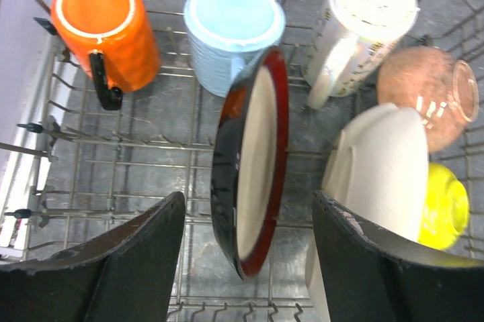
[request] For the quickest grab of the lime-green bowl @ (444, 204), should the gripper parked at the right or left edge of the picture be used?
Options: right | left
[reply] right
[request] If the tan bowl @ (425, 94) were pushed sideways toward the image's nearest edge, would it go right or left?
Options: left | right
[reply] right
